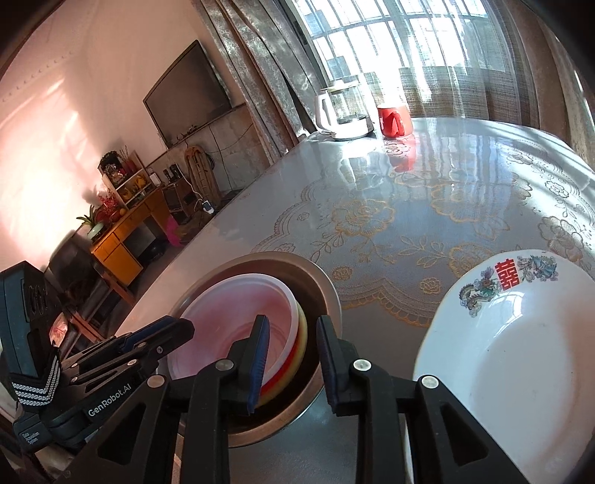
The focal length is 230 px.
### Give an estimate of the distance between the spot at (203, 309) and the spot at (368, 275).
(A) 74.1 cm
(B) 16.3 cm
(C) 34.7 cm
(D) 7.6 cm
(B) 16.3 cm

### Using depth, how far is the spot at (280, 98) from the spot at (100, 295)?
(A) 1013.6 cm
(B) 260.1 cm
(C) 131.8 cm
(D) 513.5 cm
(B) 260.1 cm

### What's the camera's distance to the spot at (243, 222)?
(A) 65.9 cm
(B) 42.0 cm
(B) 42.0 cm

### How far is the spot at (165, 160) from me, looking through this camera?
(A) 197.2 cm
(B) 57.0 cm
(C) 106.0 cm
(A) 197.2 cm

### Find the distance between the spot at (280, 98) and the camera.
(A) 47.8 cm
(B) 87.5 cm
(B) 87.5 cm

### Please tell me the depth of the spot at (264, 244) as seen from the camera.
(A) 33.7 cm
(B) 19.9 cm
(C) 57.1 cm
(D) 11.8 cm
(A) 33.7 cm

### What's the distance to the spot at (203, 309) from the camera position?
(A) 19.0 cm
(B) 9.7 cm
(A) 19.0 cm

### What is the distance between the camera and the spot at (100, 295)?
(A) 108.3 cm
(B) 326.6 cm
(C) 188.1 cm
(C) 188.1 cm

